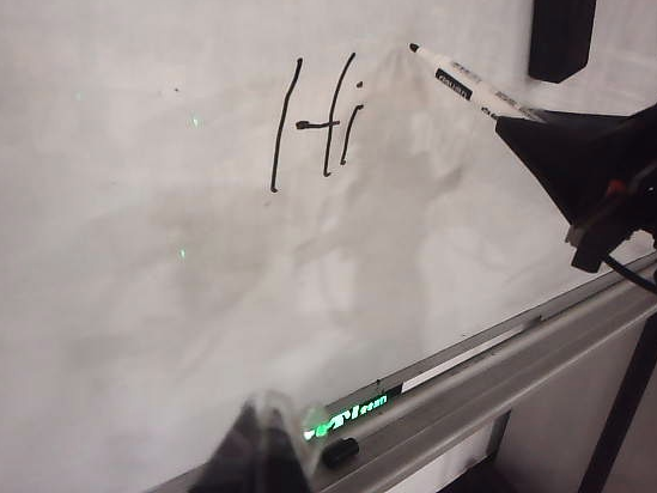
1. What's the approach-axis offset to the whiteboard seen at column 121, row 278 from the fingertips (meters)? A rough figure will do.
0.18 meters
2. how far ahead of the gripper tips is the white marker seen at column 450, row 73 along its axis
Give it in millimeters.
276 millimeters
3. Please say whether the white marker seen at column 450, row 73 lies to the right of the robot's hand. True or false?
true
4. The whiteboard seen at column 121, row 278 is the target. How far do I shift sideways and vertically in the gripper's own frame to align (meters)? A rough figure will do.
left: 0.10 meters and down: 0.11 meters
